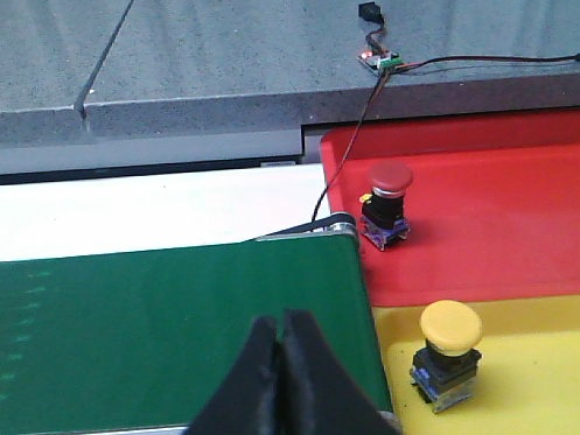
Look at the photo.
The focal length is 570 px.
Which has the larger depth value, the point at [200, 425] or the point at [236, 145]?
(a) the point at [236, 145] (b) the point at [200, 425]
(a)
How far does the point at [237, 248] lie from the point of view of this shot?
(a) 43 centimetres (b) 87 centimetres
(a)
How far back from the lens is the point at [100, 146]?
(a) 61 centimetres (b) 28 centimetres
(a)
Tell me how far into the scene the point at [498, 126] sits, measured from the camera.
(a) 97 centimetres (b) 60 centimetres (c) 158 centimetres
(b)
